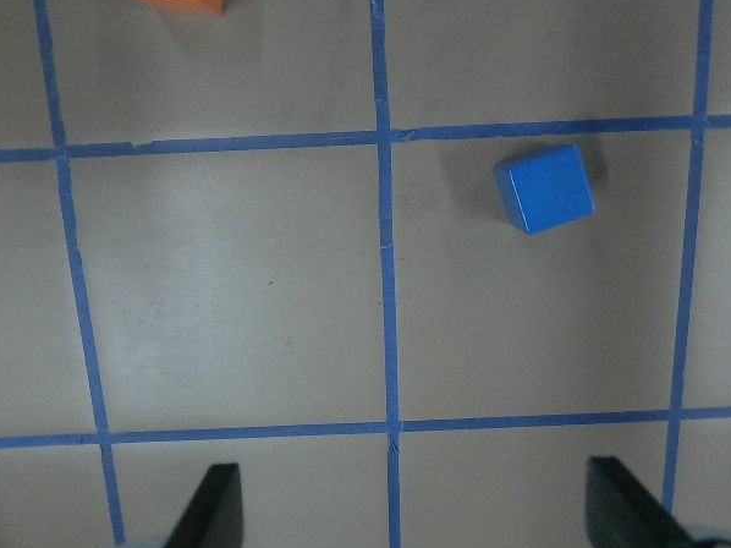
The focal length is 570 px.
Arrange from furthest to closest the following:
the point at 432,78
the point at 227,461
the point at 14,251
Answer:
the point at 227,461 → the point at 14,251 → the point at 432,78

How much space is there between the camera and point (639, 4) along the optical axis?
402 millimetres

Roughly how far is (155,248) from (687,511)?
50.9 cm

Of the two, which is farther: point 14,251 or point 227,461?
point 227,461

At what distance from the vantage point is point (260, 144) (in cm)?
42.8

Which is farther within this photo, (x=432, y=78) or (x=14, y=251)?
(x=14, y=251)

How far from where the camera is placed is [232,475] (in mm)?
142

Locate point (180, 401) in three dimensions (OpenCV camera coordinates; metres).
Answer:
(-0.155, 0.107, 0.478)

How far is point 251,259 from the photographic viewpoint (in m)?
0.449

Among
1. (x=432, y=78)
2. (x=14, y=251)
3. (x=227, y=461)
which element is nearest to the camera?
(x=432, y=78)

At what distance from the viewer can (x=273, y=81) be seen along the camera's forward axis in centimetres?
41.7

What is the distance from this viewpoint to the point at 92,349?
46.7 centimetres

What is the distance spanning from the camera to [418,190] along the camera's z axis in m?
0.434

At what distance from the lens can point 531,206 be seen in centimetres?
38.6

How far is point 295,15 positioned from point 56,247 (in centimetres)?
25.8

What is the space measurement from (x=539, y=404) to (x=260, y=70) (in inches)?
13.70

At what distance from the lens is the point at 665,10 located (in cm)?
40.2

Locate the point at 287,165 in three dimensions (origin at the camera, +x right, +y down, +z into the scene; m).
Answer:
(-0.059, -0.083, 0.431)

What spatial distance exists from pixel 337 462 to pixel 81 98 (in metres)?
0.356

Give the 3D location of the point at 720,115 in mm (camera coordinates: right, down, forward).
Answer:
(268, -119, 419)

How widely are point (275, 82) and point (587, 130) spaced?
0.776ft

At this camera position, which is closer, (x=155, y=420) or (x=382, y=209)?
(x=382, y=209)

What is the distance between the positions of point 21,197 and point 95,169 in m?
0.064
